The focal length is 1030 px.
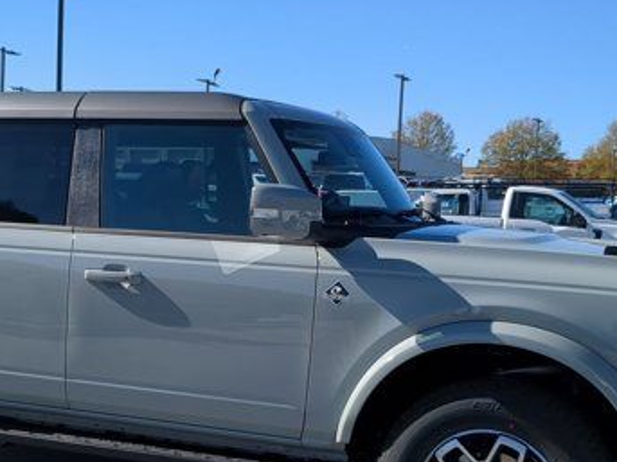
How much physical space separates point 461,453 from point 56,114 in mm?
2514

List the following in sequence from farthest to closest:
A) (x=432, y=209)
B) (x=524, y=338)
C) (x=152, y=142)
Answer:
(x=432, y=209) → (x=152, y=142) → (x=524, y=338)

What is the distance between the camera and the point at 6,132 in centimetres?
512

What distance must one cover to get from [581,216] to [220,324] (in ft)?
54.9

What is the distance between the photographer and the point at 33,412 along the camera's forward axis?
494cm

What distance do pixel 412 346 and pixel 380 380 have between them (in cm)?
19

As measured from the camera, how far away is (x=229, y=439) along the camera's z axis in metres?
4.56

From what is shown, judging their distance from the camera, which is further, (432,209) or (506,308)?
(432,209)

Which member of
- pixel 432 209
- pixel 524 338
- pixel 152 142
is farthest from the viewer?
pixel 432 209

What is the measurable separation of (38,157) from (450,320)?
87.0 inches

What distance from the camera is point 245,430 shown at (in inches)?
177

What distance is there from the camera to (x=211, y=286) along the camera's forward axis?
451 cm

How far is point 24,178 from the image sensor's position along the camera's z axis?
5059 millimetres

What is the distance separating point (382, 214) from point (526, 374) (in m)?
1.16

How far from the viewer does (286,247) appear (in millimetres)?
4468

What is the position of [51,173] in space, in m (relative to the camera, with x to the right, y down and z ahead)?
(-1.26, -0.28, 5.01)

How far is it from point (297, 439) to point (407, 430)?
0.50 m

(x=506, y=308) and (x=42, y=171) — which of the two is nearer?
(x=506, y=308)

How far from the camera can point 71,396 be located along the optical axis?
189 inches

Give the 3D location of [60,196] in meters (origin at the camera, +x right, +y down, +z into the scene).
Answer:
(-1.20, -0.17, 4.95)

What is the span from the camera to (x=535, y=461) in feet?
13.5

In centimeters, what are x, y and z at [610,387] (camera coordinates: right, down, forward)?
(114, 60, 398)

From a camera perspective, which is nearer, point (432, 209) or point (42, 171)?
point (42, 171)
